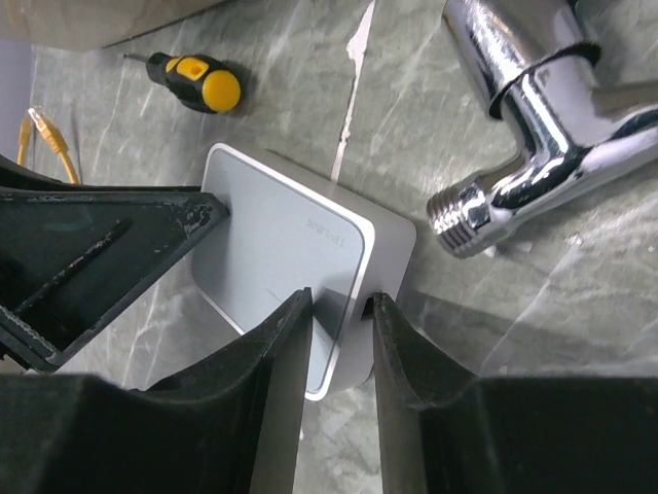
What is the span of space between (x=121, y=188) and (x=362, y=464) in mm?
150

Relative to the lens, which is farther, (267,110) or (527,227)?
(267,110)

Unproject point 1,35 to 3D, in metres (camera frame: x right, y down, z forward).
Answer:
(-0.216, -0.139, 0.306)

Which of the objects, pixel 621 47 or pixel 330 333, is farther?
pixel 330 333

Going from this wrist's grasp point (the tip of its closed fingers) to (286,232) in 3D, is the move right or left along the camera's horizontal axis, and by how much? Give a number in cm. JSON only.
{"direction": "left", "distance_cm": 1.9}

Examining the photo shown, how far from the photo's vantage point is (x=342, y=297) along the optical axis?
0.462 feet

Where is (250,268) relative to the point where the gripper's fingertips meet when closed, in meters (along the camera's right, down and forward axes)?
(-0.035, -0.010, 0.026)

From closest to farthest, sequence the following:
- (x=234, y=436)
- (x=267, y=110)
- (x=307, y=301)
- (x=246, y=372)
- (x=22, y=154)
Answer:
(x=234, y=436) < (x=246, y=372) < (x=307, y=301) < (x=267, y=110) < (x=22, y=154)

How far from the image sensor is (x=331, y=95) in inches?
6.89

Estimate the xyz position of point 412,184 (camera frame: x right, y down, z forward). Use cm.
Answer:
(2.8, -2.1, 14.9)

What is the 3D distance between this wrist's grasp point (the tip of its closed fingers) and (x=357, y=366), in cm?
2.4

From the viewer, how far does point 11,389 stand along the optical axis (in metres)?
0.035

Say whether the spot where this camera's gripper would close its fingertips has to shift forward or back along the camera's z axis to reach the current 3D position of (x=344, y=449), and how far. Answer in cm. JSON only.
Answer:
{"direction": "forward", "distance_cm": 2.7}

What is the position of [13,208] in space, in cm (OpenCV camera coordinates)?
(-11.4, -1.4, 16.8)

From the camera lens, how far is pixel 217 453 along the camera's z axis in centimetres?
5.5

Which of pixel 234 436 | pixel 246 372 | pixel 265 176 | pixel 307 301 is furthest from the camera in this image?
pixel 265 176

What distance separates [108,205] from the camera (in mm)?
175

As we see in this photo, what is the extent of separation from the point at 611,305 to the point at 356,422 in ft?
0.339

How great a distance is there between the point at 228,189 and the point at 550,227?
12.3 cm

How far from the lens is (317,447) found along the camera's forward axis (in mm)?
189

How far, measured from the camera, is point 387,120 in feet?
0.511

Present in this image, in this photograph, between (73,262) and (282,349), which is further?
(73,262)

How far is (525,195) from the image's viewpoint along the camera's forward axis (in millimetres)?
101

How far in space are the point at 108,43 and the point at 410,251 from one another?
0.291m

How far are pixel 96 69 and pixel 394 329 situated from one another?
0.365m

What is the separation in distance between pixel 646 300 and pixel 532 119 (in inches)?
2.02

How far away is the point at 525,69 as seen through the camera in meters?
0.094
